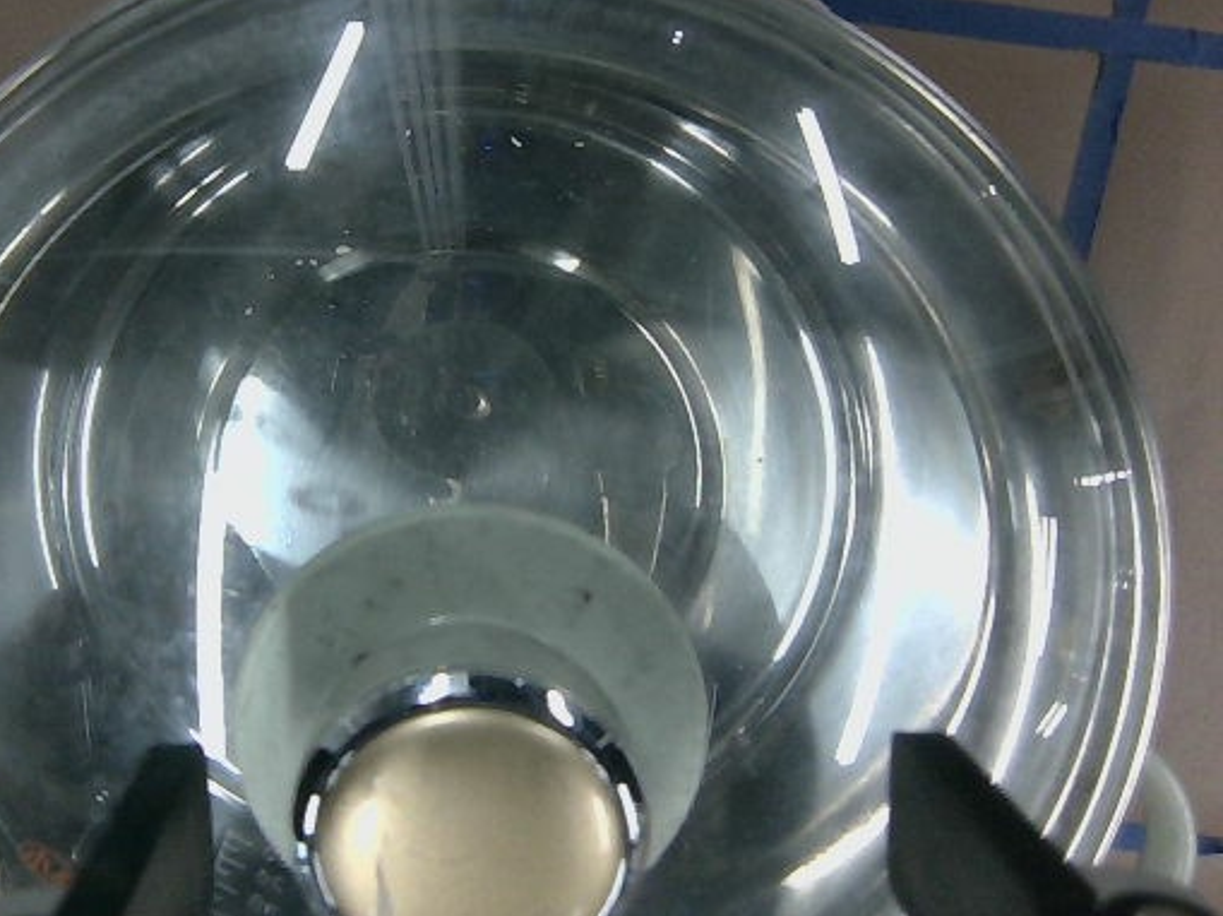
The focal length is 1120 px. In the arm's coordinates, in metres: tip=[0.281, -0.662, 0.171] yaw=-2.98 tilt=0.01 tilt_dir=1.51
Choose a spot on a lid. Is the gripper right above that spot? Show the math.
Lid: pixel (712, 371)
Spot straight below the gripper: (541, 760)
Offset right in the image ≈ 0.050 m
Offset up in the image ≈ 0.038 m
Image right, in the arm's axes = (cos(yaw), sin(yaw)) = (cos(-2.98), sin(-2.98)) = (-0.987, -0.161)
Image up, in the arm's axes = (-sin(yaw), cos(yaw)) = (0.161, -0.987)
Move = offset right × image right + offset up × image up = 0.050 × (-0.987, -0.161) + 0.038 × (0.161, -0.987) = (-0.043, -0.046) m
Goal = tip + move = (0.281, -0.662) + (-0.043, -0.046) = (0.238, -0.708) m
Distance to move = √((-0.043)² + (-0.046)²) = 0.063 m
Lined up (within 0.02 m)? 0.063 ≥ 0.02, so no
